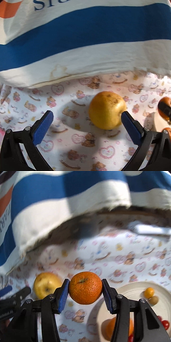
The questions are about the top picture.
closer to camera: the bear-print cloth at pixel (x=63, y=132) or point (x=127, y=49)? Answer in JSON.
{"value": "point (x=127, y=49)"}
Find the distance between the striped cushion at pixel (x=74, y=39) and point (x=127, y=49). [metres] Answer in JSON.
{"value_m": 0.076}
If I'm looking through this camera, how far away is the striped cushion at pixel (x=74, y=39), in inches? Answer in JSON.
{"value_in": 3.9}
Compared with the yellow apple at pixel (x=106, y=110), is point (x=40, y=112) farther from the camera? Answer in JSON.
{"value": true}
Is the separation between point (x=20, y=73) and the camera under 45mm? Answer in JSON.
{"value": false}
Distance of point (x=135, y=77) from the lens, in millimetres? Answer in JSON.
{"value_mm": 176}
